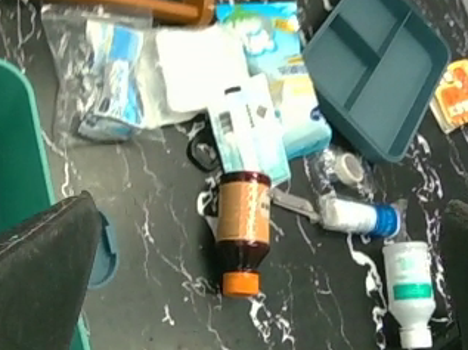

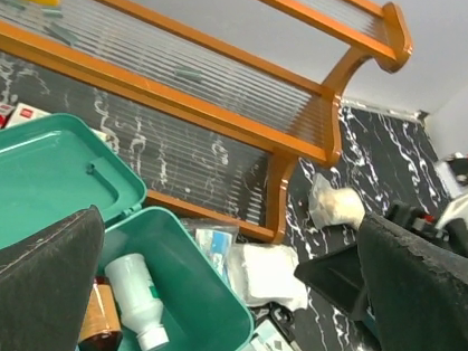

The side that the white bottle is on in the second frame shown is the left.
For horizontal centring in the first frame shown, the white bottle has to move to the left.
